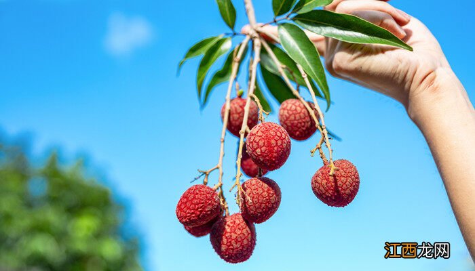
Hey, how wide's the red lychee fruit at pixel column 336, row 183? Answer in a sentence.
I'd estimate 1.2 inches.
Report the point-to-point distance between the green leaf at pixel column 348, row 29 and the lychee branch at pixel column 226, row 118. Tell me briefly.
Roughly 4.4 inches in a straight line.
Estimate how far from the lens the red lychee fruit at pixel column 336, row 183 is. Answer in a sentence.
It's 18.9 inches away.
